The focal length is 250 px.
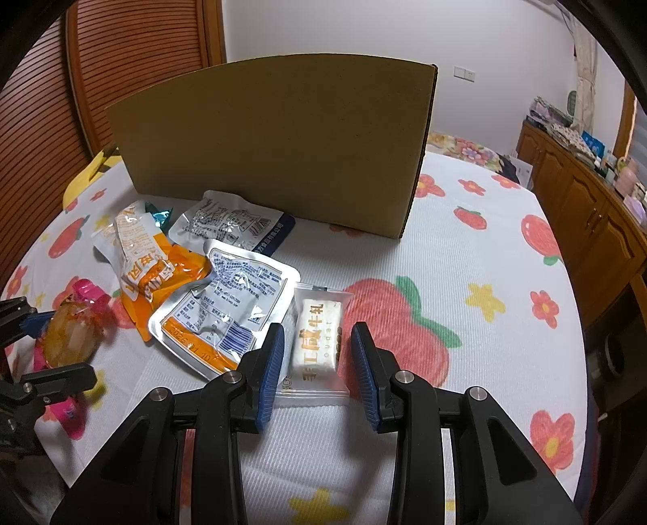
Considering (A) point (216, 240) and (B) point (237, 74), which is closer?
(B) point (237, 74)

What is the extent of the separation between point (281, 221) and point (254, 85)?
10.0 centimetres

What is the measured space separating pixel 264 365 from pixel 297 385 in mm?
30

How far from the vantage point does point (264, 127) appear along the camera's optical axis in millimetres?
138

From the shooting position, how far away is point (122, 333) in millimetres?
123

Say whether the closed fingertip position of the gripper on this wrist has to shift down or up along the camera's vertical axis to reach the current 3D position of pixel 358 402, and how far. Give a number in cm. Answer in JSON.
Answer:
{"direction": "down", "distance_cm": 2.6}

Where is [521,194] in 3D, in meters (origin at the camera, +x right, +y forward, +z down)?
(0.259, 0.228, -0.093)

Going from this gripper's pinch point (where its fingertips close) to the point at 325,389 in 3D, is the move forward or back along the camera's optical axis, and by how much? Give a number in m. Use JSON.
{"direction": "back", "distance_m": 0.022}

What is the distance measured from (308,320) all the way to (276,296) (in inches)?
1.33

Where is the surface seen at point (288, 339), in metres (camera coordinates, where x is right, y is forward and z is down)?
(-0.015, 0.124, 0.037)

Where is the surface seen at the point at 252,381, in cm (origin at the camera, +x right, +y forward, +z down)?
(-2.2, 7.7, 3.9)

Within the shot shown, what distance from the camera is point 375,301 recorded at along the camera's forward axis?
141 mm

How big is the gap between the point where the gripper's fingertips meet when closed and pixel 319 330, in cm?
1.7

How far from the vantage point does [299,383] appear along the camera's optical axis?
0.351 feet

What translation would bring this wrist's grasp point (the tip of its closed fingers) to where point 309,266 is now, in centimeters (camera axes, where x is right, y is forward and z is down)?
(-0.6, 3.0, -3.7)

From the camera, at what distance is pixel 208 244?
15.0 centimetres

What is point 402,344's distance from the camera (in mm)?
122

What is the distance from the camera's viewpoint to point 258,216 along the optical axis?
0.178m

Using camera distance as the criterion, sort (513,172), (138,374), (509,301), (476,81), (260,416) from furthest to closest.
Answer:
(476,81) → (513,172) → (509,301) → (138,374) → (260,416)

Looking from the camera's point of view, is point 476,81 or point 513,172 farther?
point 476,81

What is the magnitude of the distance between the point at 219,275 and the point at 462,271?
0.518 ft

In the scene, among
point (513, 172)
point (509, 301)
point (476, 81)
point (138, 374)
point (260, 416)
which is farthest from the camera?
point (476, 81)

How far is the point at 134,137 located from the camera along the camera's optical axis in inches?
6.66

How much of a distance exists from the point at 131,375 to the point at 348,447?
4.92 inches

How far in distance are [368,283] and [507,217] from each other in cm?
18.4

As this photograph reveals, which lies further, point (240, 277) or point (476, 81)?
point (476, 81)

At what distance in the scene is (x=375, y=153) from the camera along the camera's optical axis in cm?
13.0
